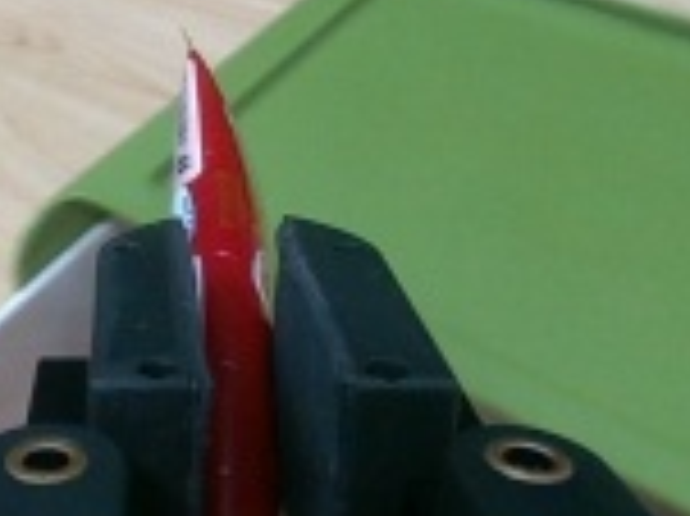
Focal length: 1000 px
At which pixel can you see the thin red packet, and how far away, in cm? Don't guess: give skip if it isn't shown.

(x=217, y=203), 12.8 cm

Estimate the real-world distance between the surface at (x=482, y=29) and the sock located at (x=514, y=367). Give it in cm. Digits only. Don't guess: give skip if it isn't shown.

skip

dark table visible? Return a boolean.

false

